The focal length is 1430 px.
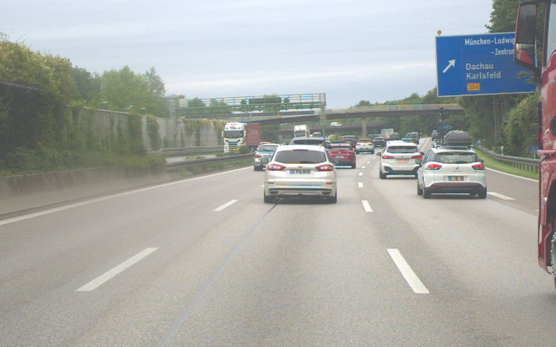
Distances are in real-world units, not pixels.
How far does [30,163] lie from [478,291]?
68.7 feet

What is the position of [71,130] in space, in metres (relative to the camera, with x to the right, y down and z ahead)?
(-5.89, -1.21, 40.87)

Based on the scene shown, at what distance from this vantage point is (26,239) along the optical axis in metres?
22.1

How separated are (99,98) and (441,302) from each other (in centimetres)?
3189

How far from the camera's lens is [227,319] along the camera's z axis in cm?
1234

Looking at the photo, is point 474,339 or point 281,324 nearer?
point 474,339

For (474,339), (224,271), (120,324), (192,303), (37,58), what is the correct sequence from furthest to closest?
(37,58)
(224,271)
(192,303)
(120,324)
(474,339)

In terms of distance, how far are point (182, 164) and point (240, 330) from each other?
151 ft

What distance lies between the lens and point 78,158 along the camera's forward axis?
3888 cm

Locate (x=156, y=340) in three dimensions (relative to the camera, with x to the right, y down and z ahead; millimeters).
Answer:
(-937, 1281, 11032)

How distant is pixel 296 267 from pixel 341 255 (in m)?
2.09

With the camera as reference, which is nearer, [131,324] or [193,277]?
[131,324]

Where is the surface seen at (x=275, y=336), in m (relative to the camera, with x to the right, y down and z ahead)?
(-0.02, 1.28, 11.31)

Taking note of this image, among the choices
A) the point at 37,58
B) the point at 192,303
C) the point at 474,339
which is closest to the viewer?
the point at 474,339

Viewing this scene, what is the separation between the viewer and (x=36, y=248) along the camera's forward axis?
2021 cm

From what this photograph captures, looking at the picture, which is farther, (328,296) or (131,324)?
(328,296)

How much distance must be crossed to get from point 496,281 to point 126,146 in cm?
3552

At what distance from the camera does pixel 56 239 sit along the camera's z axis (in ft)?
73.0

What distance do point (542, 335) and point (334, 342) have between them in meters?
1.78

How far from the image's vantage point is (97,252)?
64.4ft

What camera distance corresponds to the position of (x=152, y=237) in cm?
2272

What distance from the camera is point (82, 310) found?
12.8 m

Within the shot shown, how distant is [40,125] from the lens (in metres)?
37.1
